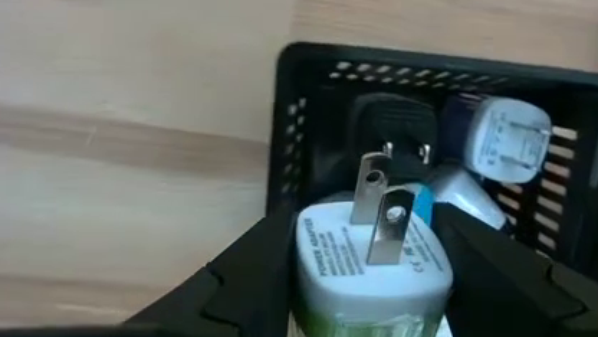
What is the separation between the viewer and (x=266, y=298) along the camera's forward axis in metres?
0.073

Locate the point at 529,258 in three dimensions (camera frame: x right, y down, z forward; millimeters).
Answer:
(37, 15, 73)

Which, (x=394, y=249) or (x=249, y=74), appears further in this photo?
(x=249, y=74)

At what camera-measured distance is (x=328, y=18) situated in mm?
192

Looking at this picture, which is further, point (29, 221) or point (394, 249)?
point (29, 221)

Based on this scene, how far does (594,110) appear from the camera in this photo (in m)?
0.156

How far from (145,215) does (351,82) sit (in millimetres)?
111

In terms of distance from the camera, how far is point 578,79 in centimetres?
14.6

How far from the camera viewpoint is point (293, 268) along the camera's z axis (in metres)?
0.092

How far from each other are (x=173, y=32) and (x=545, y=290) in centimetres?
17.2

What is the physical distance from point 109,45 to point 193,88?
0.037m

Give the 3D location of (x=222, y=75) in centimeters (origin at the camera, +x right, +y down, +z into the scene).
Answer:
(-3.2, -3.9, 19.7)

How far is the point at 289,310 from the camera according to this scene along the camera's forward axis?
0.094m

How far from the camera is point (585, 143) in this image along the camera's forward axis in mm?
160

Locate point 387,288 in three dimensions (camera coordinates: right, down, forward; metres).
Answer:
(0.016, 0.022, 0.084)

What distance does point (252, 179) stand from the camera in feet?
0.684

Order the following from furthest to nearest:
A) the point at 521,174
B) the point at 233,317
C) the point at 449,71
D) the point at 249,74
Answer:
the point at 249,74 → the point at 521,174 → the point at 449,71 → the point at 233,317

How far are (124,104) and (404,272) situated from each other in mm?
153

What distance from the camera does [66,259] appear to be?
216 millimetres

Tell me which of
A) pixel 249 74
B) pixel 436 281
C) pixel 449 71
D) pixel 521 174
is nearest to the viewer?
pixel 436 281

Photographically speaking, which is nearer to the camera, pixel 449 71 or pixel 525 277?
pixel 525 277

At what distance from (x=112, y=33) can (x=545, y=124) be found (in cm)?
17.4

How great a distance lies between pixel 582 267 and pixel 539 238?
27 mm
